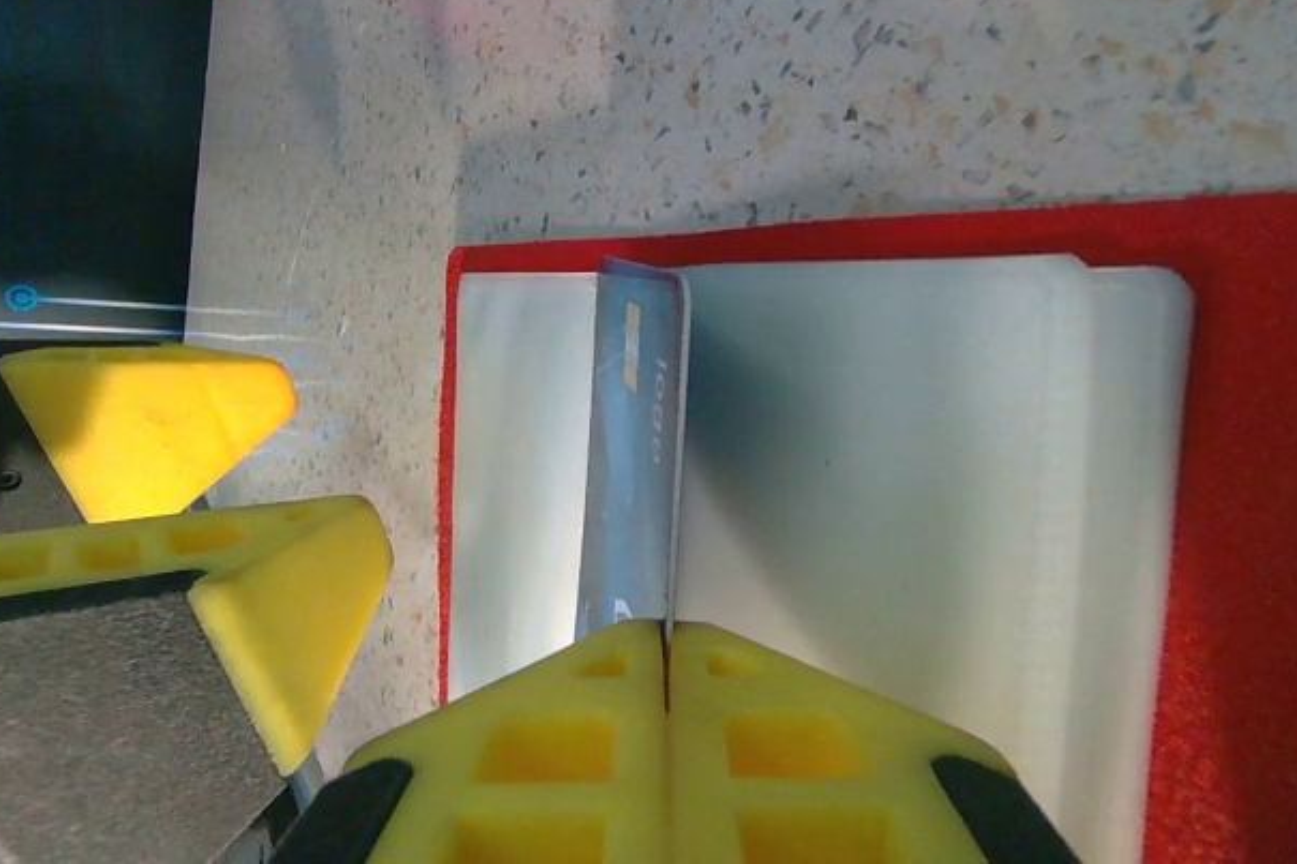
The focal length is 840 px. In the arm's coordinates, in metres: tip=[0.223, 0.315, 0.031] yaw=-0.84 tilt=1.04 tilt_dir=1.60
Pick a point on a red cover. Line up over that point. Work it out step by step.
Red cover: pixel (1246, 719)
Where the gripper would land: (788, 647)
Gap right in the picture ≈ 0.050 m
Gap up in the picture ≈ 0.001 m
Picture right, in the arm's axes = (cos(yaw), sin(yaw)) = (cos(-0.84), sin(-0.84)) = (0.667, -0.745)
Picture up, in the arm's axes = (-sin(yaw), cos(yaw)) = (0.745, 0.667)
Move = gap right · picture right + gap up · picture up = 0.050 · (0.667, -0.745) + 0.001 · (0.745, 0.667) = (0.034, -0.037) m
New position = tip + move = (0.223, 0.315) + (0.034, -0.037) = (0.257, 0.278) m
Distance to move = √(0.034² + (-0.037)²) = 0.050 m
Lined up to begin with (within 0.02 m)? 0.050 ≥ 0.02, so no
